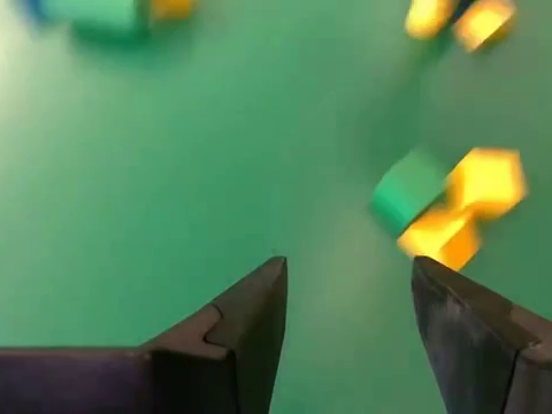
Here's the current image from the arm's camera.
> Does reaching the small yellow cube at (482, 24) mean moving the hand left or right?
right
> What's the camera depth reading for the small yellow cube at (482, 24)?
approximately 306 millimetres
